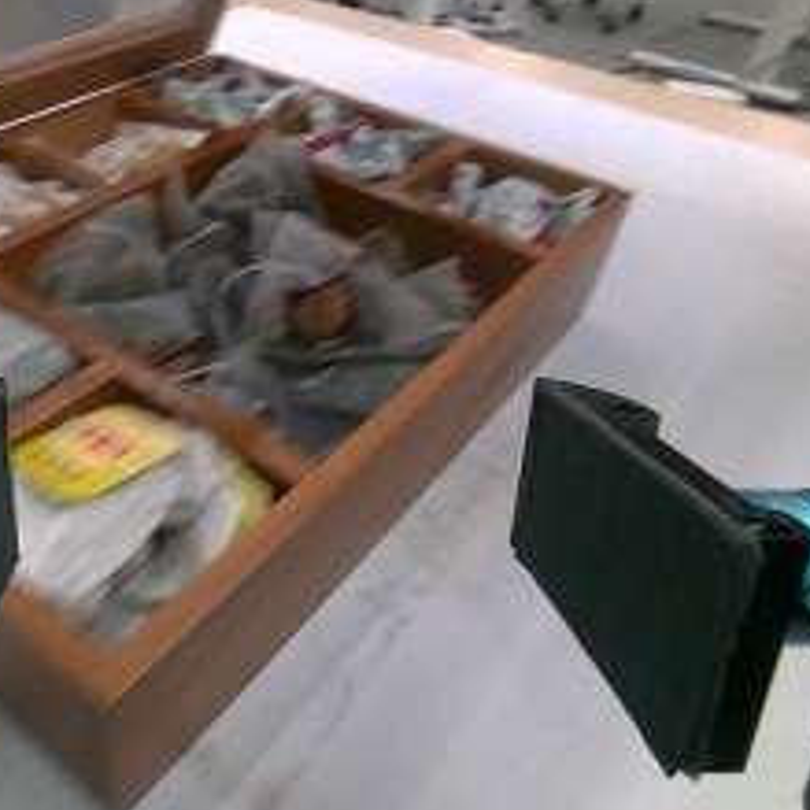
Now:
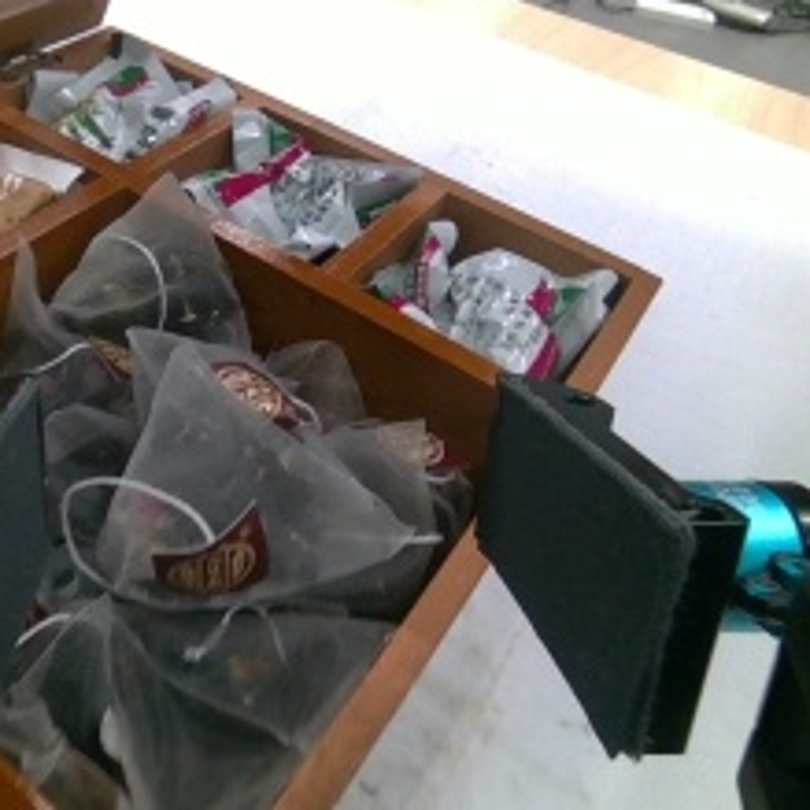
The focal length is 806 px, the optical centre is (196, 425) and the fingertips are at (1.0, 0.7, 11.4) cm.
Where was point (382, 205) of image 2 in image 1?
[423, 152]
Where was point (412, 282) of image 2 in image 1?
[446, 194]
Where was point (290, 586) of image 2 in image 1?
[368, 348]
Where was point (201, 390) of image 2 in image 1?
[304, 239]
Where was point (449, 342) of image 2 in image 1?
[473, 224]
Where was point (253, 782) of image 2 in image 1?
[348, 434]
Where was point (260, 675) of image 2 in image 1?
[351, 392]
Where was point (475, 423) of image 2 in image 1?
[495, 271]
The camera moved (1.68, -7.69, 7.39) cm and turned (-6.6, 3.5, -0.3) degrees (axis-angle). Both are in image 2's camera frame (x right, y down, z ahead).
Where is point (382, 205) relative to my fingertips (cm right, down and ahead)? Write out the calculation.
In image 1: (423, 152)
Lens distortion: small
Without the rotation = (423, 152) rotated by (6.6, -3.5, 0.3) degrees = (382, 50)
Shift in y = 50 − 205 = -155 px
Pixels from centre = 50 − 425 = -375 px
Depth = (focal length × move down − pixels from centre × move ahead) / shift = (806 × (-7.69) − (-375) × 7.39) / (-155) = (-6198.14 − (-2771.25)) / (-155) = -3426.89 / (-155) = 22.1 cm
Right of the camera = (x − centre x) × depth / focal length = (382 − 196) × 22.1 / 806 = 5.1 cm
Down from the camera = (y − centre y) × depth / focal length = (205 − 425) × 22.1 / 806 = -6.0 cm
Offset = (right, down, depth) − fingertips = (5.1, -6.0, 22.1) − (1.0, 0.7, 11.4) = (4.1, -6.7, 10.7) cm
If I closed now, would that point be between the fingertips? no
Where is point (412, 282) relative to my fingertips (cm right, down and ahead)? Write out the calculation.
In image 1: (446, 194)
Lens distortion: small
Without the rotation = (446, 194) rotated by (6.6, -3.5, 0.3) degrees = (403, 96)
Shift in y = 96 − 282 = -186 px
Pixels from centre = 96 − 425 = -329 px
Depth = (focal length × move down − pixels from centre × move ahead) / shift = (806 × (-7.69) − (-329) × 7.39) / (-186) = (-6198.14 − (-2431.31)) / (-186) = -3766.83 / (-186) = 20.3 cm
Right of the camera = (x − centre x) × depth / focal length = (412 − 196) × 20.3 / 806 = 5.4 cm
Down from the camera = (y − centre y) × depth / focal length = (282 − 425) × 20.3 / 806 = -3.6 cm
Offset = (right, down, depth) − fingertips = (5.4, -3.6, 20.3) − (1.0, 0.7, 11.4) = (4.4, -4.3, 8.9) cm
If I closed now, would that point be between the fingertips? no
